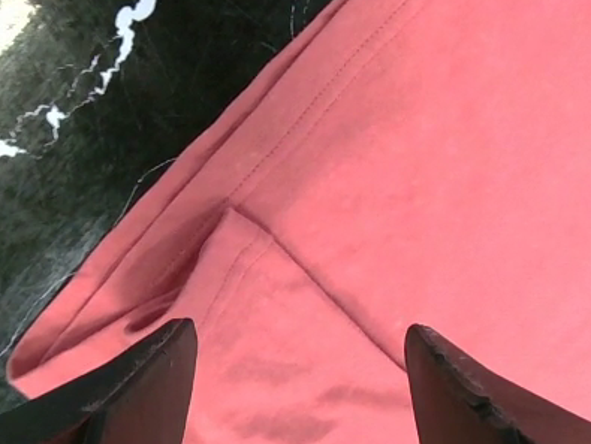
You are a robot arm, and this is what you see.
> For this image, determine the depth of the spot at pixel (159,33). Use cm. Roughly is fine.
19 centimetres.
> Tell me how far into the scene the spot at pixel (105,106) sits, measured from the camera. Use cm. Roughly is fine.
19 centimetres.
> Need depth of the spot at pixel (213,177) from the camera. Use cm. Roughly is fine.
20 centimetres.
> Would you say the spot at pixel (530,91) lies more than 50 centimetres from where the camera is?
No.
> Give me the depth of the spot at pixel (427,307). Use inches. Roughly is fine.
10 inches.
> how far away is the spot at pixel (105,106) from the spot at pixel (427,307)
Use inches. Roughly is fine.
6 inches.
